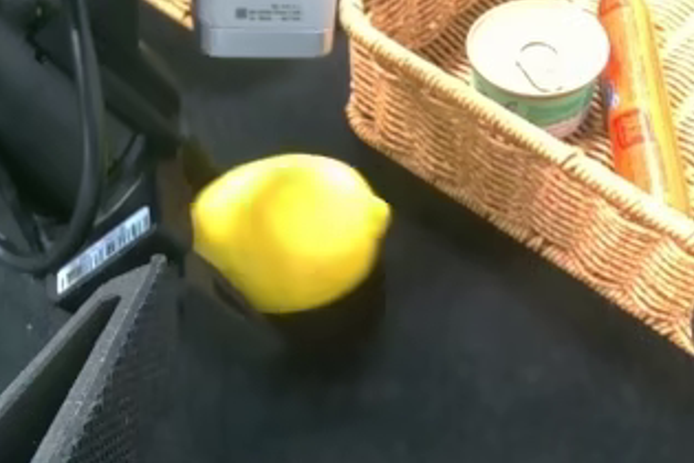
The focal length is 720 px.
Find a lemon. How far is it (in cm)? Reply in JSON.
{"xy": [289, 217], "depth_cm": 28.2}
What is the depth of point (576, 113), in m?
0.344
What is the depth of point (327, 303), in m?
0.326
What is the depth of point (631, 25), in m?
0.361
